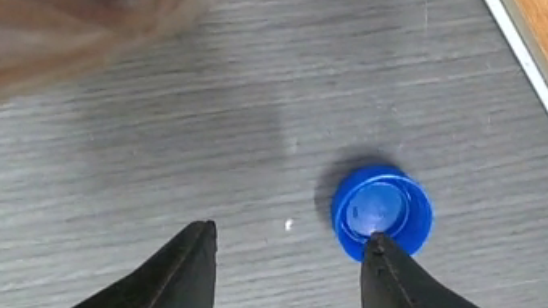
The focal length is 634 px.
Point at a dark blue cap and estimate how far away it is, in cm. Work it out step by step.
Location: (382, 212)
Opposite edges: (330, 218), (431, 205)
Apparent size = sqrt((431 - 330)^2 + (218 - 205)^2) = 102 px
True size ≈ 3.1 cm
Distance = focal length * true size / apparent size = 634 * 3.1 / 102 = 19.3 cm
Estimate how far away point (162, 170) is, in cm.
19.0
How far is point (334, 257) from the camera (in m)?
0.209
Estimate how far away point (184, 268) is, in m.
0.109
